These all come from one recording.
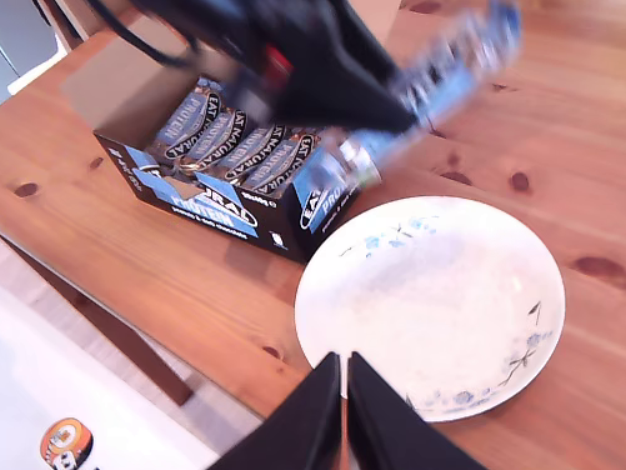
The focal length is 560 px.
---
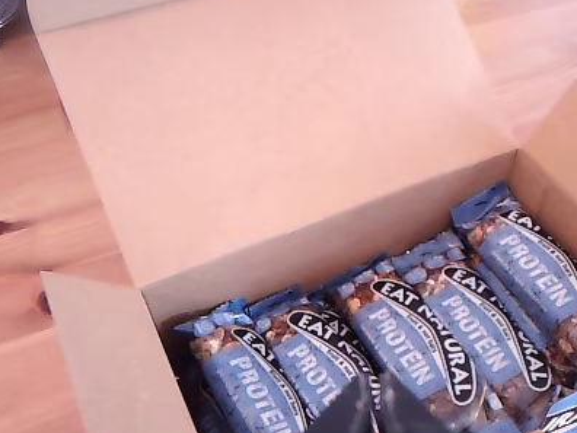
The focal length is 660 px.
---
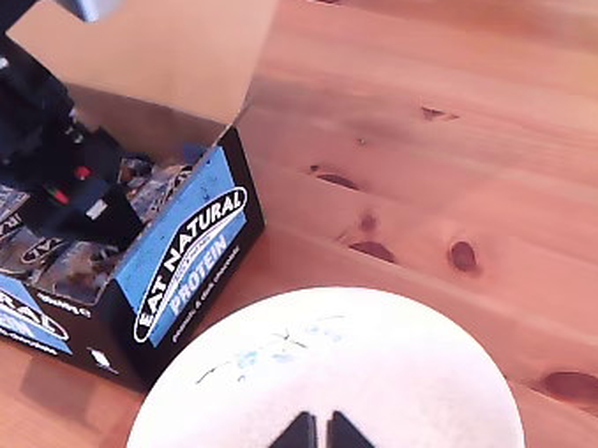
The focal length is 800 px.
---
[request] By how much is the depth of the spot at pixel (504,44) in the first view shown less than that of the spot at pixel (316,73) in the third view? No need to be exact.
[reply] 0.35 meters
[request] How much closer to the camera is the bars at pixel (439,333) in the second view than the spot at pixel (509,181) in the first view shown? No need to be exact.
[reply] 0.19 meters
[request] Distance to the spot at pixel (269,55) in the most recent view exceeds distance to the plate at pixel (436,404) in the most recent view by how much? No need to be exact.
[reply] 0.26 meters
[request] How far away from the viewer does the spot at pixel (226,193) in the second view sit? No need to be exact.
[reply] 0.34 meters
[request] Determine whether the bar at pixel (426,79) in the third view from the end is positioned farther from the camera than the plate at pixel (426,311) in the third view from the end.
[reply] no
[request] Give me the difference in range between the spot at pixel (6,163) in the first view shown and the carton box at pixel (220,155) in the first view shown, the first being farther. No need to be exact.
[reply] 0.16 meters
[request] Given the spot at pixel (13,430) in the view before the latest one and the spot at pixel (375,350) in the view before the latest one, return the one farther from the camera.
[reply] the spot at pixel (13,430) in the view before the latest one
